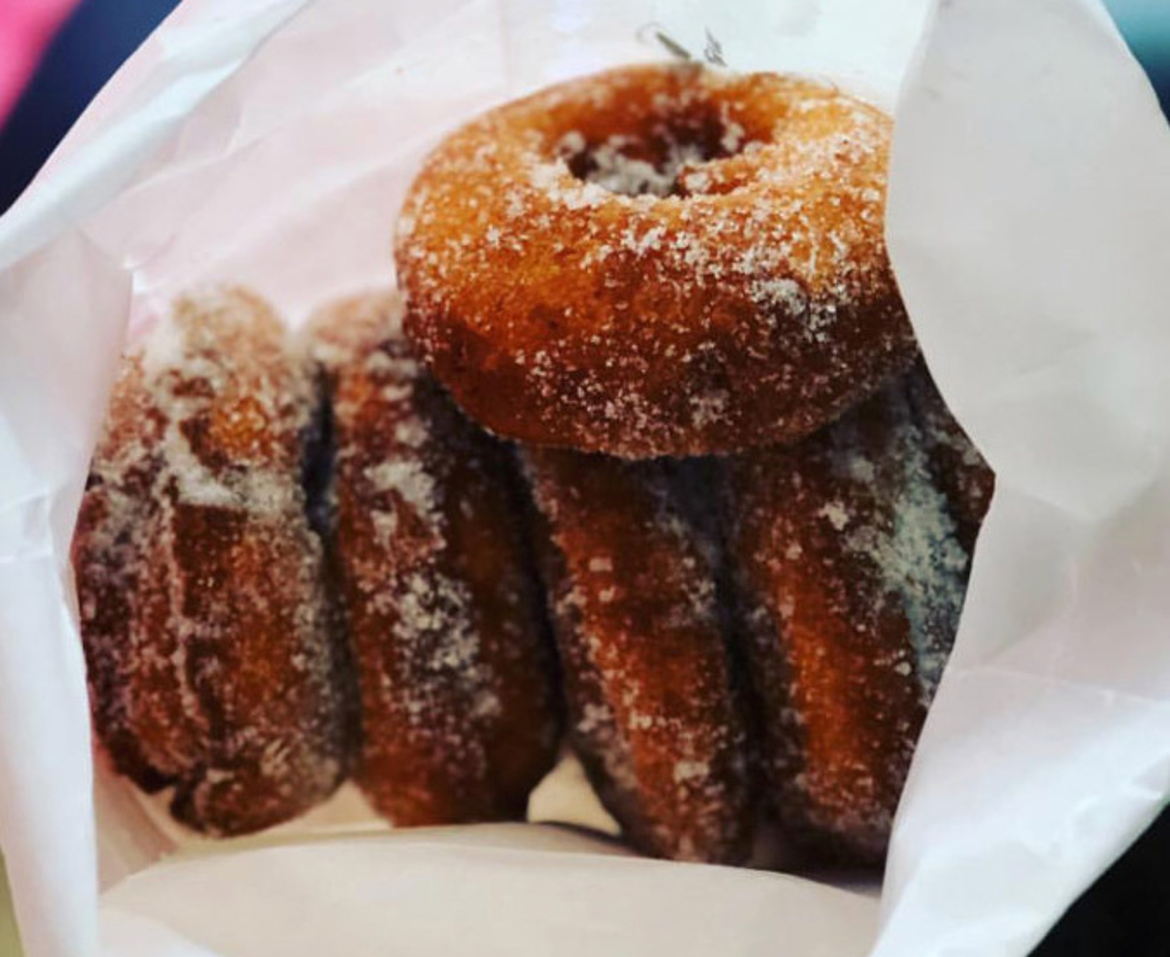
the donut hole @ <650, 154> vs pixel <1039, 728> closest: pixel <1039, 728>
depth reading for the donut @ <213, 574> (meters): 0.325
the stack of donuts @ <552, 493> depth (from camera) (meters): 0.333
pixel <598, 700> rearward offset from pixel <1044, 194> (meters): 0.050
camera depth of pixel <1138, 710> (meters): 0.283
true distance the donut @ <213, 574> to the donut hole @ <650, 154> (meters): 0.093
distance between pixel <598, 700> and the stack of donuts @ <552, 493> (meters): 0.033
